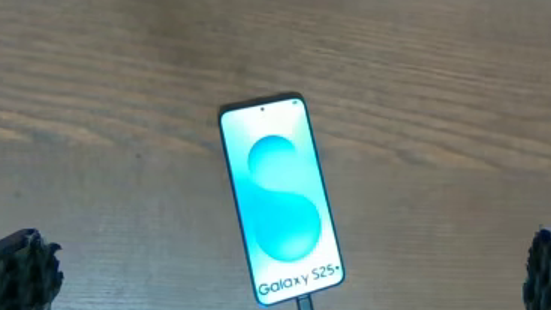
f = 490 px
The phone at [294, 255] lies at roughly 0.389 meters from the camera.
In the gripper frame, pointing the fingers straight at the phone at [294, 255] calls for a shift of 0.001 meters to the left and 0.215 meters down.
